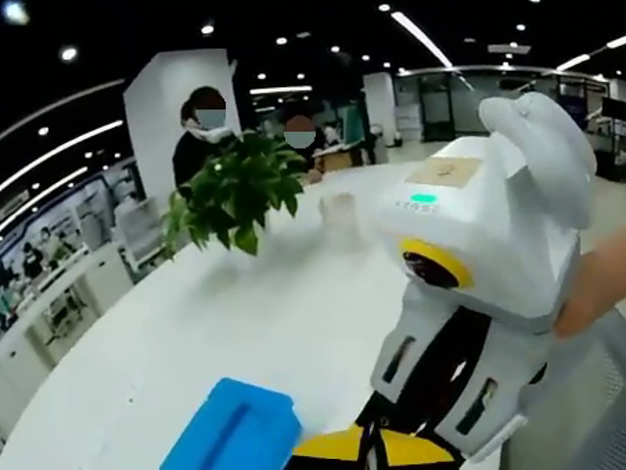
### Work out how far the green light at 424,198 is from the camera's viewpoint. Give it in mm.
85 mm

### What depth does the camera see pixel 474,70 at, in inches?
161.8 in

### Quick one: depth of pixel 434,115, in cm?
473.5 cm

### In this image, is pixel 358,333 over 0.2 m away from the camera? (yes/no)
yes

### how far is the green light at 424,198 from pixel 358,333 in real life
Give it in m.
0.382 m

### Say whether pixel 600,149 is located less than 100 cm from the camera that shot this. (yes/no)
no

